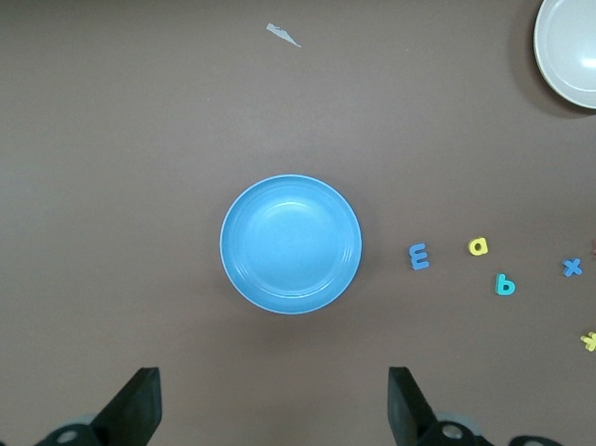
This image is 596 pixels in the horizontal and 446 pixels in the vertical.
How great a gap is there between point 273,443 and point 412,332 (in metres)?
0.28

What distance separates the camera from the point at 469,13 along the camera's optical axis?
0.54m

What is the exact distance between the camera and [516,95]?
546mm

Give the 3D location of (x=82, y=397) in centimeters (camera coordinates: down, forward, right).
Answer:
(26.8, 58.3, -33.0)

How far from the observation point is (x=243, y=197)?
536mm

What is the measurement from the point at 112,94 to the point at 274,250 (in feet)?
1.04

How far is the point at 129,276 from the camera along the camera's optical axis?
56.8 centimetres

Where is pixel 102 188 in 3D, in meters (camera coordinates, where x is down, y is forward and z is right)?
(-0.050, 0.557, -0.283)

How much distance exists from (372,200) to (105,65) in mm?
423

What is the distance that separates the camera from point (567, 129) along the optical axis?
550mm

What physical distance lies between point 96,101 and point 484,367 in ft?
2.27

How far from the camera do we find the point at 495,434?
586mm

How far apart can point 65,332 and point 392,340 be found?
1.613 feet

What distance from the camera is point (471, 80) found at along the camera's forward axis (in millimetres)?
544

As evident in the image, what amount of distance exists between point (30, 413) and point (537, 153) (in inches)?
33.58

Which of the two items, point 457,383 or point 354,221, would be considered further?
point 457,383

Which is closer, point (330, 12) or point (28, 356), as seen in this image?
point (330, 12)

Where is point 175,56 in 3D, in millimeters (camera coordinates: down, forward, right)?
(-233, 542, -170)

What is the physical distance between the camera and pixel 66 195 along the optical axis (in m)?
0.56

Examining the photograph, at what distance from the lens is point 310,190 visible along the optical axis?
1.782 feet
